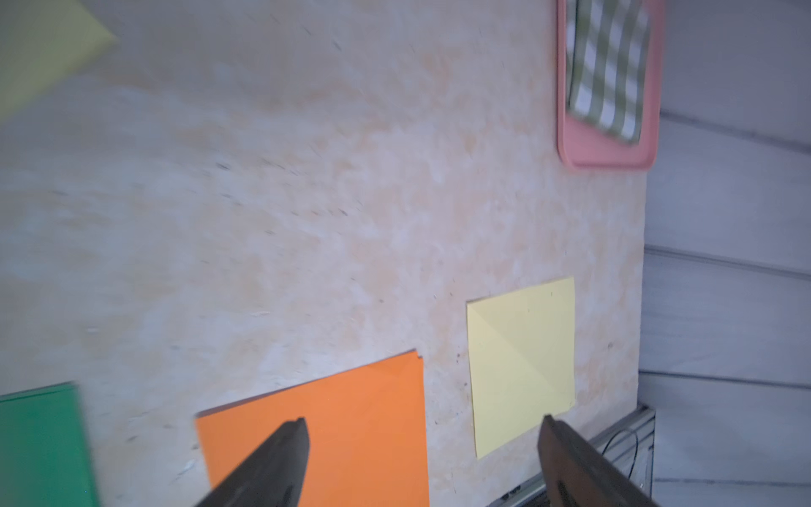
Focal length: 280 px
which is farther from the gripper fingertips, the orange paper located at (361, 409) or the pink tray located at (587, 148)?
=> the pink tray
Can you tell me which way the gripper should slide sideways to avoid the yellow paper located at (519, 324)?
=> left
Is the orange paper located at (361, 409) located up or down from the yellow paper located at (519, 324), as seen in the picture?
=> down
